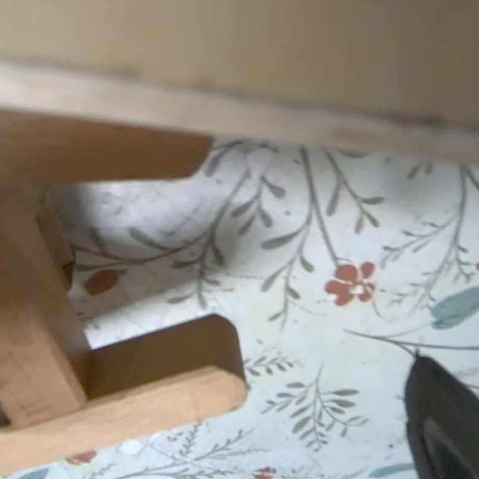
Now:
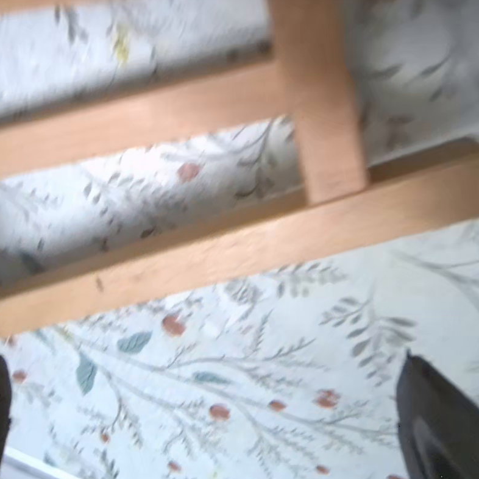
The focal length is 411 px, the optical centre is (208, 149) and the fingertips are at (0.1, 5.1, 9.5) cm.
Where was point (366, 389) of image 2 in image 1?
[304, 457]
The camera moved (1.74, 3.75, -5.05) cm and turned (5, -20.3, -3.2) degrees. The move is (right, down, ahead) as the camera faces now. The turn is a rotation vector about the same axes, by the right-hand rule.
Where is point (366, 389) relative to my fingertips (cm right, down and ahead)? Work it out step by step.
Match in image 1: (304, 457)
Lens distortion: small
Corrected for the turn = (304, 457) rotated by (-5, 20.3, 3.2) degrees = (471, 588)
Shift in y = 588 - 389 = 199 px
Pixels from centre = 588 - 149 = 439 px
Depth = (focal length · move down - pixels from centre · move ahead) / shift = (411 · 3.75 - 439 · (-5.05)) / 199 = (1541.25 - (-2216.95)) / 199 = 3758.2 / 199 = 18.9 cm
Right of the camera ≈ 7.3 cm
Down from the camera ≈ 10.4 cm
Offset = (right, down, depth) - fingertips = (7.3, 10.4, 18.9) - (0.1, 5.1, 9.5) = (7.2, 5.3, 9.4) cm
Would closing now pinch that exact spot? no
